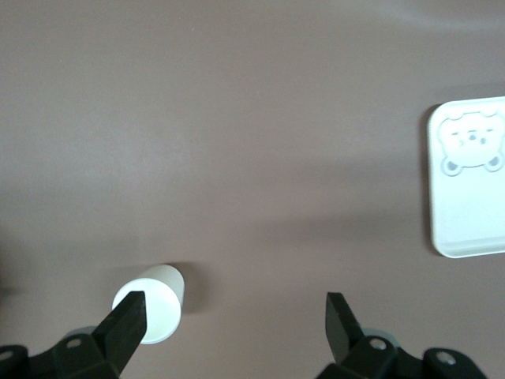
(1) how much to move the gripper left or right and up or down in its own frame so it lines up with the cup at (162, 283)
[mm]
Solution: Shift 94 mm left and 55 mm down.
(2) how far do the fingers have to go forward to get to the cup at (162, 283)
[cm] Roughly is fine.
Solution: Approx. 17 cm.
